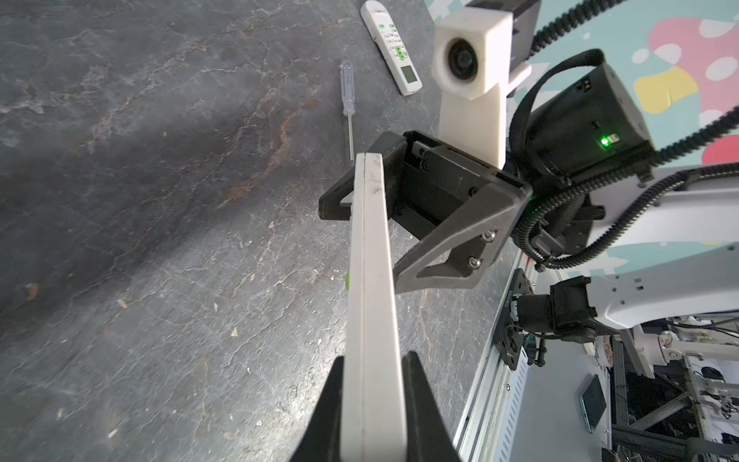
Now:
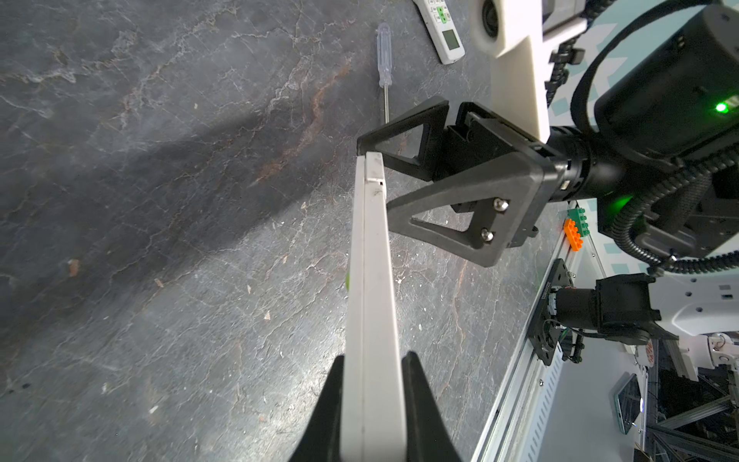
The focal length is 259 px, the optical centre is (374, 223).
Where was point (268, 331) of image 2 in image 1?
[235, 347]
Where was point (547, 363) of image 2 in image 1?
[513, 367]
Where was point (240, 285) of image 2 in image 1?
[207, 303]
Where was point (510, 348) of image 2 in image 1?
[477, 355]
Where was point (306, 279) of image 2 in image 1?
[274, 295]
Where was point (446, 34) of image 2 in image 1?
[404, 69]
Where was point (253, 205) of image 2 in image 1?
[220, 225]
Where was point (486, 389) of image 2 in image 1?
[455, 396]
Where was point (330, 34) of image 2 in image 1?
[296, 69]
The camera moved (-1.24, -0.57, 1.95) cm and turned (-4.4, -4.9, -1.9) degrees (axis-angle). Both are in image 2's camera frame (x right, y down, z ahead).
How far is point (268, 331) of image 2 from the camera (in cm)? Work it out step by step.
Match in image 1: (235, 347)
Lens distortion: small
Corrected for the turn = (235, 347) rotated by (4.4, 4.9, 1.9) degrees = (263, 315)
Parallax in y = 315 − 331 = -16 px
Pixels from centre = 315 − 223 = 92 px
Depth = (focal length × move down − pixels from centre × move ahead) ÷ parallax = (259 × (-0.57) − 92 × 1.95) ÷ (-16) = (-147.63 − 179.4) ÷ (-16) = -327.03 ÷ (-16) = 20.4 cm
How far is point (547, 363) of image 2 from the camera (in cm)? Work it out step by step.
Match in image 1: (513, 367)
Lens distortion: small, but non-square pixels can throw off triangulation
Estimated depth ≈ 42.3 cm
